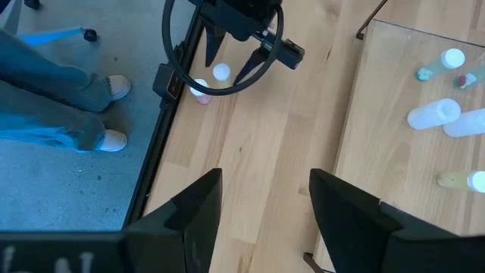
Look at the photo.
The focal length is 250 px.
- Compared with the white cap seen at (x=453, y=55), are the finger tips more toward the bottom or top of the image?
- bottom
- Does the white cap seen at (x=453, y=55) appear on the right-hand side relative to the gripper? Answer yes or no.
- yes
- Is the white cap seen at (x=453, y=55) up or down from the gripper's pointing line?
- up
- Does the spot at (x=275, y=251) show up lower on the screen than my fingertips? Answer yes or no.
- yes
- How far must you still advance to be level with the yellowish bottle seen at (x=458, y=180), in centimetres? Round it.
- 19 cm
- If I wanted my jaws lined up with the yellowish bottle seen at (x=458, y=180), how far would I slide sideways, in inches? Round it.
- right: 11 in
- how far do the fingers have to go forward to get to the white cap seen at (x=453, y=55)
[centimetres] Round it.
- 26 cm
